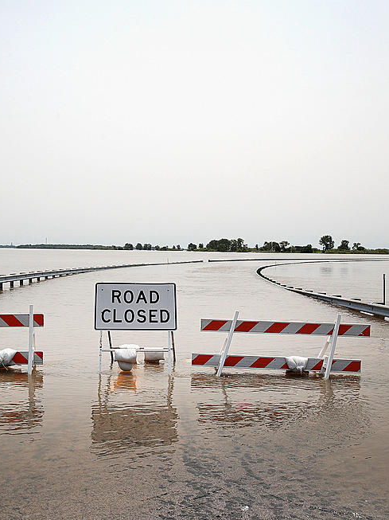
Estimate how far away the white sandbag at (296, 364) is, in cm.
1037.5
